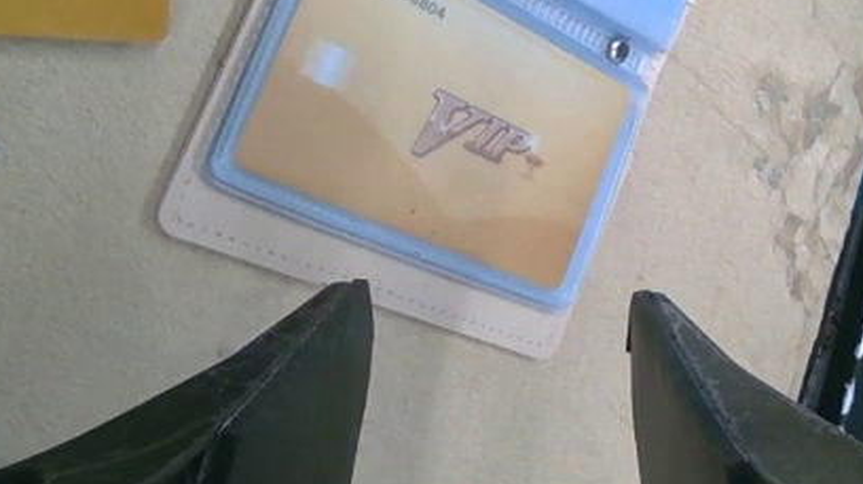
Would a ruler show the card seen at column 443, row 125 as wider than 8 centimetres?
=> no
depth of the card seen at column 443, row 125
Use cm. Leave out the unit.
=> 20.3
